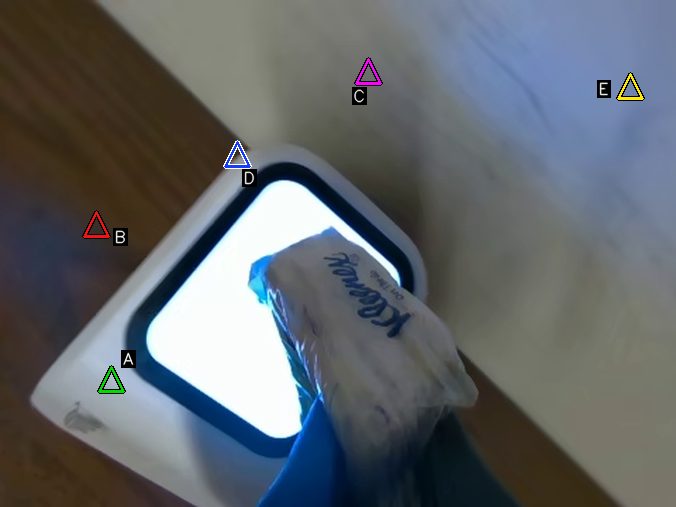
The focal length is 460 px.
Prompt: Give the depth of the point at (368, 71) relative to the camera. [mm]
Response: 182 millimetres

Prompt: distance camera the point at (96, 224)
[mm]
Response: 209 millimetres

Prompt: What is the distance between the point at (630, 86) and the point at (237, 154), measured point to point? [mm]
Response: 186 millimetres

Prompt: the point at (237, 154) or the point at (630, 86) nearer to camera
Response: the point at (630, 86)

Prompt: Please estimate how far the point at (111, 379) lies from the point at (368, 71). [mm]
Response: 142 millimetres

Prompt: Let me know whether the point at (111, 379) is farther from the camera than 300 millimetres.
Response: no

